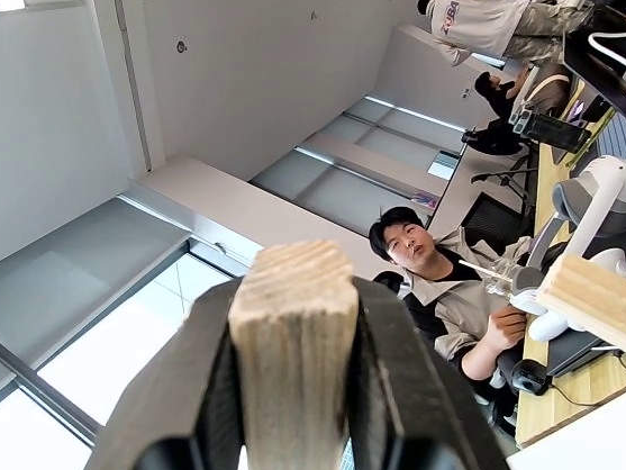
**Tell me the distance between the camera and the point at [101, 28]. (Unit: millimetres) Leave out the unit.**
1603

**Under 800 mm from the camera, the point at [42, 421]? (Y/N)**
N

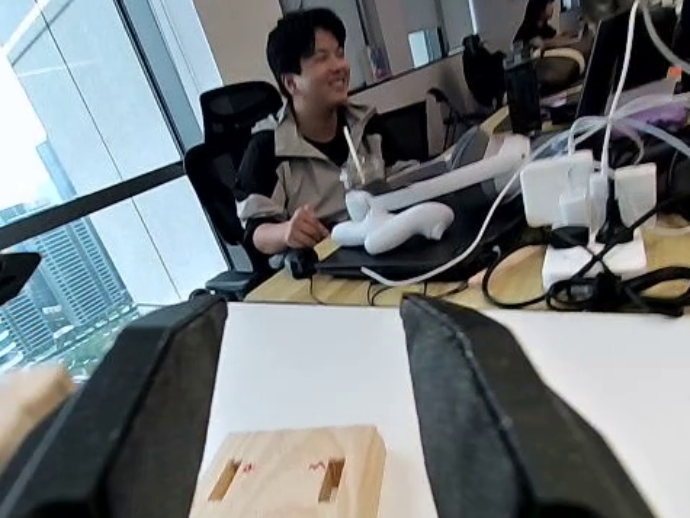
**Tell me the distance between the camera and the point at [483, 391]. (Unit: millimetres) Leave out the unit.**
62

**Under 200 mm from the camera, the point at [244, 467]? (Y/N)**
N

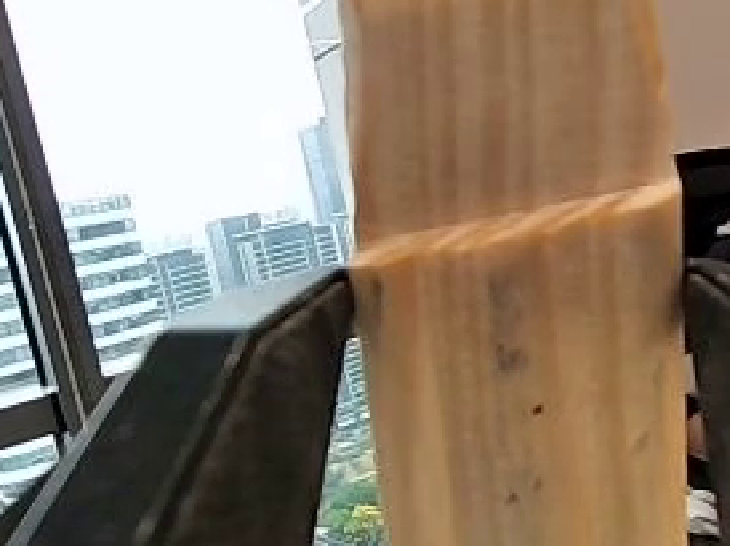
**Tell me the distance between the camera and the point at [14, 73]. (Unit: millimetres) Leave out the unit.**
1408

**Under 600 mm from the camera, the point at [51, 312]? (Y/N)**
N

